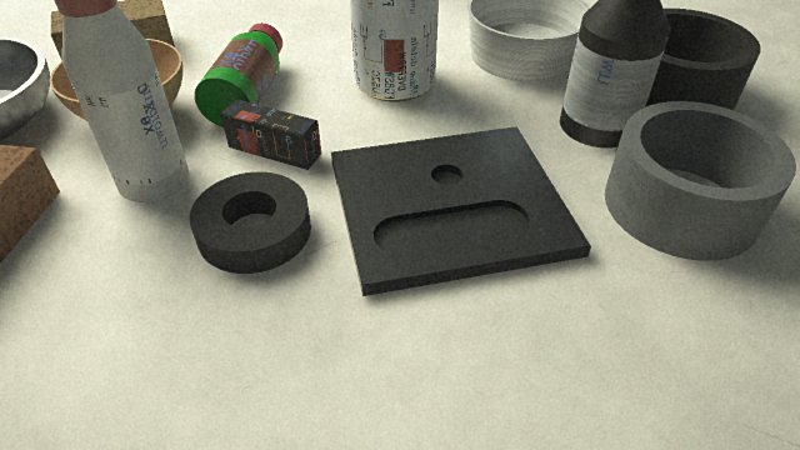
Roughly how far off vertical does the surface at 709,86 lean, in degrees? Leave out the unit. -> 0
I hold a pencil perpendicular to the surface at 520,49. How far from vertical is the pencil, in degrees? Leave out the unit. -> 82
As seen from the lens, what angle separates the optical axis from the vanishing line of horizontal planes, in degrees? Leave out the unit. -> 45
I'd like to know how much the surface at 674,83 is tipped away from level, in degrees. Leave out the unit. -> 90
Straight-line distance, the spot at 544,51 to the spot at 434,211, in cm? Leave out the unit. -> 18.5
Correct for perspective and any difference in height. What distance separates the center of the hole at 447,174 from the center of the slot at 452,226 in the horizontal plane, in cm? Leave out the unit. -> 4.8
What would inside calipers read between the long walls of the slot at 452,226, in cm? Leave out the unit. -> 3.3
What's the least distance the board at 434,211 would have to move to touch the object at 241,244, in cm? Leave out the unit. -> 2.1
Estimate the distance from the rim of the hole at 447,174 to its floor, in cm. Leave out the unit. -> 0.6
